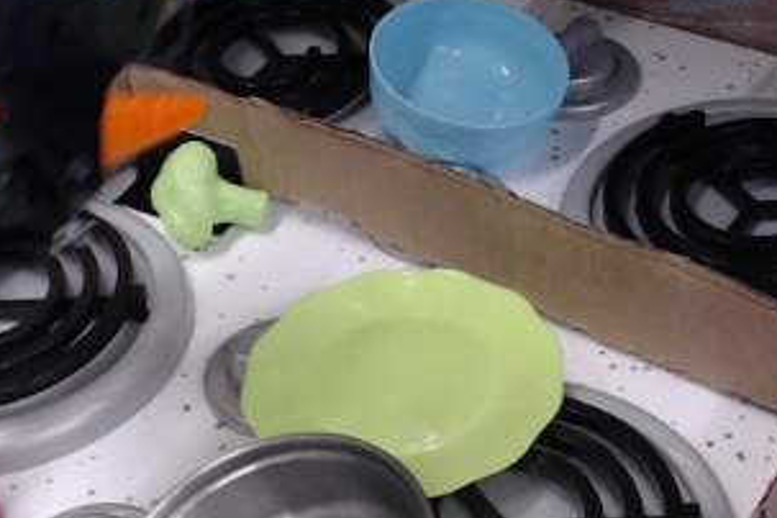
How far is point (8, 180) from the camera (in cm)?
40.6
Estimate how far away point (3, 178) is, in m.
0.40
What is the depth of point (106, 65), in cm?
40.6
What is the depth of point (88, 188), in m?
0.39
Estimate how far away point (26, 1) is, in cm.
36.9
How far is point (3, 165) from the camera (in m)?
0.40
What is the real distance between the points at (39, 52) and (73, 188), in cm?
3.6
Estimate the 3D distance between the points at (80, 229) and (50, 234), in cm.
0.8
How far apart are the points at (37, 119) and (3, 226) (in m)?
0.06
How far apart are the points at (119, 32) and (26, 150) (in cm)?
3.9
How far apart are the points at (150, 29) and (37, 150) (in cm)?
4.5
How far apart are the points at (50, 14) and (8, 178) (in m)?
0.05
